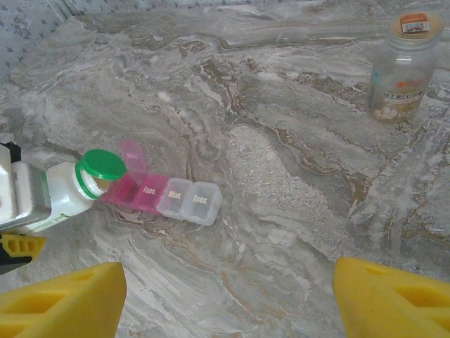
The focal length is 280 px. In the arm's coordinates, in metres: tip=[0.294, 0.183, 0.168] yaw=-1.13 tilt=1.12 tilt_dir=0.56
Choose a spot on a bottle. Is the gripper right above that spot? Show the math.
Bottle: pixel (406, 58)
Where the gripper would land: (276, 332)
Offset right in the picture ≈ 0.143 m
Offset up in the picture ≈ 0.186 m
Picture right, in the arm's axes = (cos(yaw), sin(yaw)) = (cos(-1.13), sin(-1.13)) = (0.427, -0.904)
Picture up, in the arm's axes = (-sin(yaw), cos(yaw)) = (0.904, 0.427)
Move = offset right · picture right + offset up · picture up = 0.143 · (0.427, -0.904) + 0.186 · (0.904, 0.427) = (0.229, -0.050) m
Goal = tip + move = (0.294, 0.183) + (0.229, -0.050) = (0.523, 0.133) m
Length of the move = √(0.229² + (-0.050)²) = 0.234 m
Lined up (within 0.02 m)? 0.234 ≥ 0.02, so no
